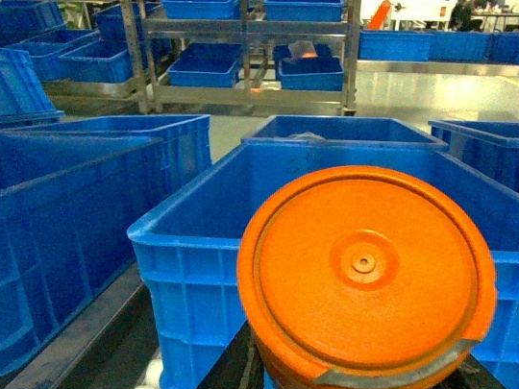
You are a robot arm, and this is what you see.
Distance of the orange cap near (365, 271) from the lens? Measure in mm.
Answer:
approximately 64 millimeters
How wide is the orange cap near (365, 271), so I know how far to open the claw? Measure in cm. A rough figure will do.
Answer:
approximately 4 centimeters
